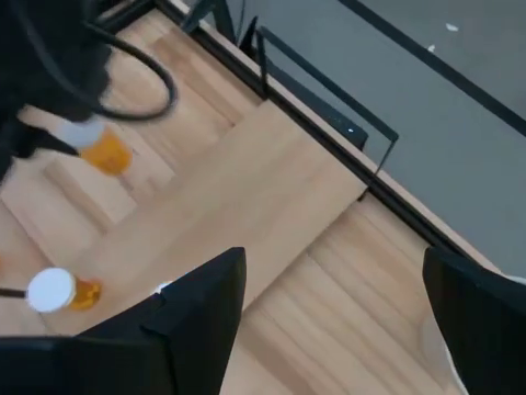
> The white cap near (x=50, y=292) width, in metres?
around 0.049 metres
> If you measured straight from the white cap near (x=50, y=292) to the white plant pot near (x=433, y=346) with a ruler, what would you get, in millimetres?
around 425 millimetres
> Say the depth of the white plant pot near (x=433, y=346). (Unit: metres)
around 0.417 metres
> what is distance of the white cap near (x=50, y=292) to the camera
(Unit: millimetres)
around 368 millimetres
